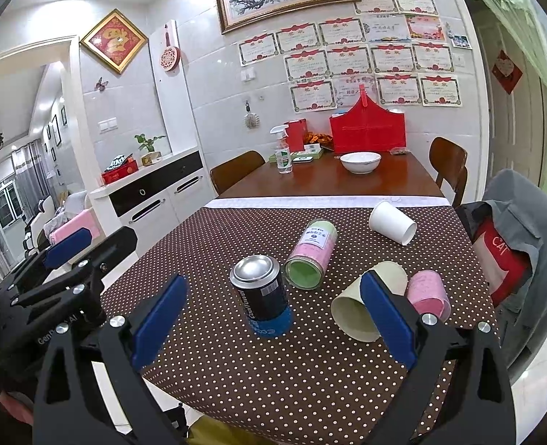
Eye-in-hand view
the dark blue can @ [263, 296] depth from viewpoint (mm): 258
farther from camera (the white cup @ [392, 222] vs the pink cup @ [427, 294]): white cup
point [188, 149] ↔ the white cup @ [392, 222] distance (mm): 1610
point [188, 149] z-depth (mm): 1607
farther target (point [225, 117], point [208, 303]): point [225, 117]
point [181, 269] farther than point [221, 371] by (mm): 236
